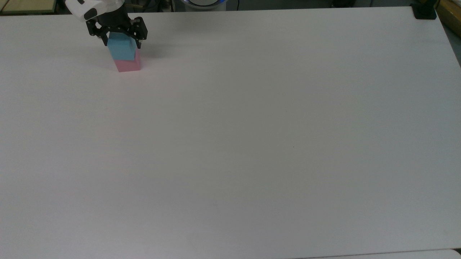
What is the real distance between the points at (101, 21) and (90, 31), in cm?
9.1
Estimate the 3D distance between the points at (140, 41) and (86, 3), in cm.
19.9
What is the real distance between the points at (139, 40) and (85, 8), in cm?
19.5
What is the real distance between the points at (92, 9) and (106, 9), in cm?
3.3
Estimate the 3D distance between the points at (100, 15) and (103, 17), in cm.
0.9
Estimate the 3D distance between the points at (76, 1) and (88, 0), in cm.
3.0
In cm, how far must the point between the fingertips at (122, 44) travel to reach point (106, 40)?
4.6
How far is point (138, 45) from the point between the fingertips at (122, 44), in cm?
5.2
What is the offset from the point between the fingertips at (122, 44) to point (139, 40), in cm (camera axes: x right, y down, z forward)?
5.4, -0.3, -2.8
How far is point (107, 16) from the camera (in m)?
0.767
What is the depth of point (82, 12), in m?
0.709
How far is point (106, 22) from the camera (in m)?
0.789
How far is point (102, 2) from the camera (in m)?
0.717
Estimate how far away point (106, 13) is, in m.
0.760
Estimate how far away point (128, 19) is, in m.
0.827
